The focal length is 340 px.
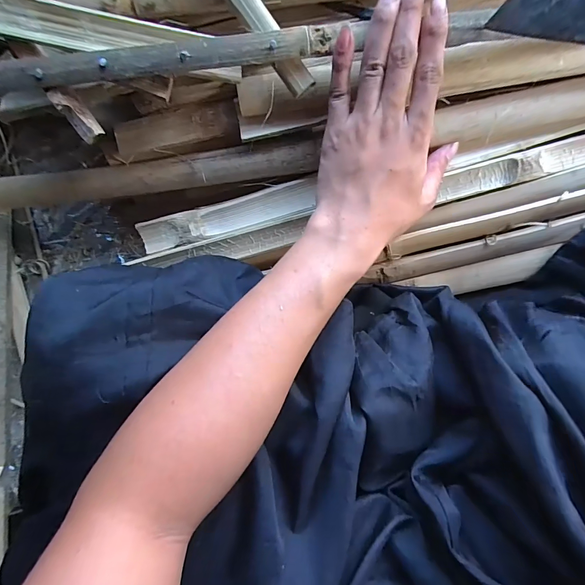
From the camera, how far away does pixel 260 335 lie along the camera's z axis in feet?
0.749

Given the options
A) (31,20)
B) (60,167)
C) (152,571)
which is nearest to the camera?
(152,571)

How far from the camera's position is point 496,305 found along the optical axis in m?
0.339

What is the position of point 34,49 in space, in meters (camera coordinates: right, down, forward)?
(-0.190, -0.179, 0.253)

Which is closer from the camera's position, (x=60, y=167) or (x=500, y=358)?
(x=500, y=358)

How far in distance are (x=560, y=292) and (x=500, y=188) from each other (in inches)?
4.86

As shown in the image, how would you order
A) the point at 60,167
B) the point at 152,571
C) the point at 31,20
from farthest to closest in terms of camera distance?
the point at 60,167, the point at 31,20, the point at 152,571

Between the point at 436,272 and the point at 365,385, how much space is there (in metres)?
0.153

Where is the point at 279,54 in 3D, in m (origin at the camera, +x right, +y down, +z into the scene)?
(-0.009, -0.172, 0.248)

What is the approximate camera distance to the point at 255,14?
244mm

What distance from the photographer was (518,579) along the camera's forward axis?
10.28 inches

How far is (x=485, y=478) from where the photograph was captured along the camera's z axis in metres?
0.282

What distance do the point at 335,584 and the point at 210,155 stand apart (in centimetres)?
36.0

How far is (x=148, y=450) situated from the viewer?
0.204m

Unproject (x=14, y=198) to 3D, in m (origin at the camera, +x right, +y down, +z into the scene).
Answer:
(-0.292, -0.099, 0.362)

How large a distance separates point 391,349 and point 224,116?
25.3 cm

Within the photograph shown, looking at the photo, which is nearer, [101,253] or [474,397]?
[474,397]

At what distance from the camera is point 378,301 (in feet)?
1.200

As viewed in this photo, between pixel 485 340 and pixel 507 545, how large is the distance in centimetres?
16.1

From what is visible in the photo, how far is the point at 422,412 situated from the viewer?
0.298 meters

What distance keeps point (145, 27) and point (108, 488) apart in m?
0.308

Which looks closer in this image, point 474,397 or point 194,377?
point 194,377

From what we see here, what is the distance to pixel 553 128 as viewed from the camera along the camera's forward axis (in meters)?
0.291
